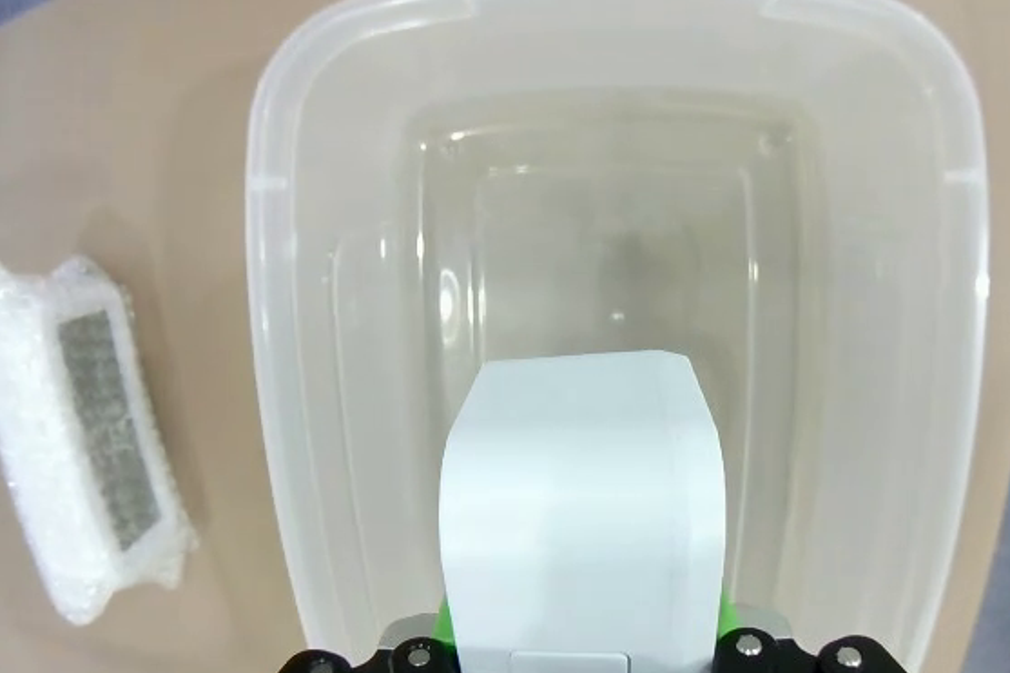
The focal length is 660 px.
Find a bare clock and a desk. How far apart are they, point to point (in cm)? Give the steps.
Bare clock: at (577, 503), depth ~ 9.4 cm
Desk: at (144, 140), depth ~ 25.4 cm
Difference across the image ~ 24.8 cm
Depth difference = 25.4 - 9.4 = 16.0 cm
Total distance = sqrt(difference across the image**2 + depth difference**2) = sqrt(24.8**2 + 16.0**2) = 29.5 cm
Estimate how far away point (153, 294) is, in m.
0.274
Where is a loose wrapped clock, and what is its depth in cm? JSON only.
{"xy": [87, 430], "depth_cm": 23.2}
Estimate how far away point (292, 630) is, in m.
0.321
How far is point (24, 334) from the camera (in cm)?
20.1
